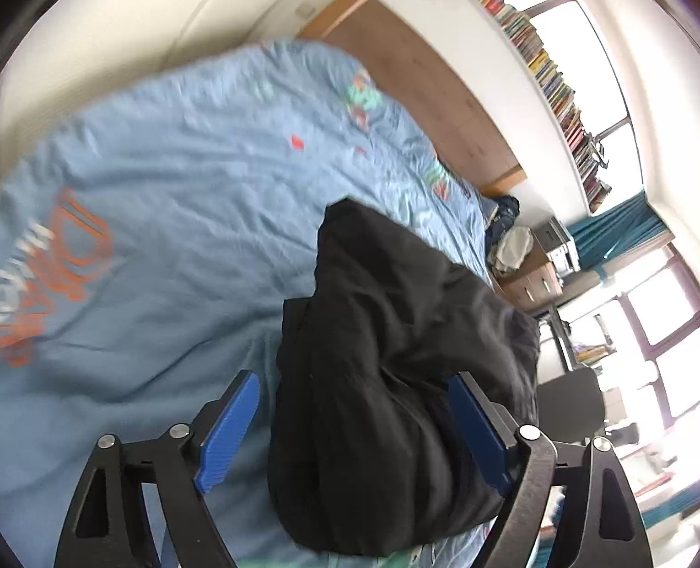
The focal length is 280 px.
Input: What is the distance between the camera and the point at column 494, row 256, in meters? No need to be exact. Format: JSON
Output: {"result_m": 1.70}
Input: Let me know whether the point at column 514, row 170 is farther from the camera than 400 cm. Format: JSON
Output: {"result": false}
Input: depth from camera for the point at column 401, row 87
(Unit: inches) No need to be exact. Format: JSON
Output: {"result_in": 46}
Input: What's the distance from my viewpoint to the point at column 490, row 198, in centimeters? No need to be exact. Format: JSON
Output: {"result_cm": 159}
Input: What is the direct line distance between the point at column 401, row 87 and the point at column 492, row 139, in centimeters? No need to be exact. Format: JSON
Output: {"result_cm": 61}
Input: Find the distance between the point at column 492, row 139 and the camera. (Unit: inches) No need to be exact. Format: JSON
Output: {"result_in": 52}
